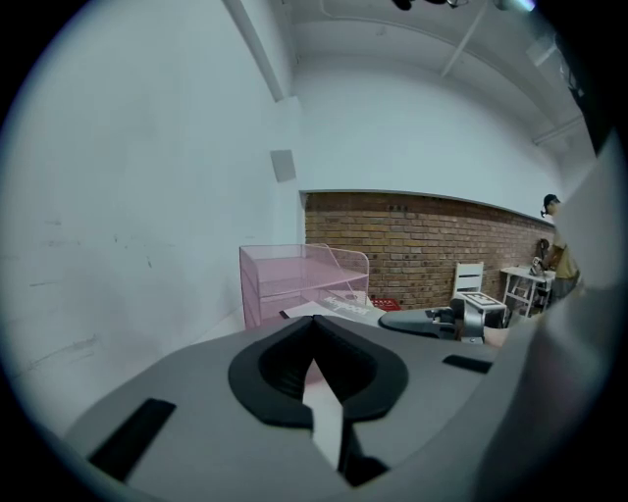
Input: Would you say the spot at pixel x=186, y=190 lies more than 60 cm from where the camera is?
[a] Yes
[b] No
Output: b
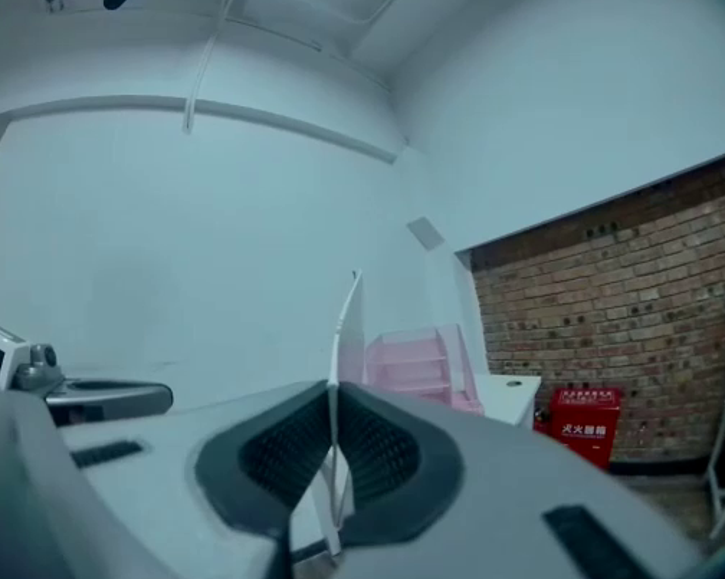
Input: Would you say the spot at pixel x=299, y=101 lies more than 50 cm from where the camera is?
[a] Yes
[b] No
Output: a
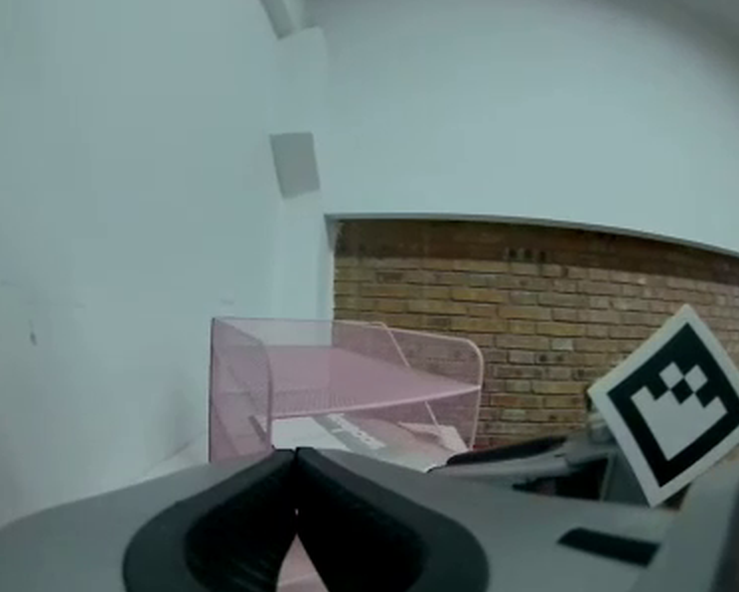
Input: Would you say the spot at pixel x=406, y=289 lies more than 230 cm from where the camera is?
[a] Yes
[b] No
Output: b
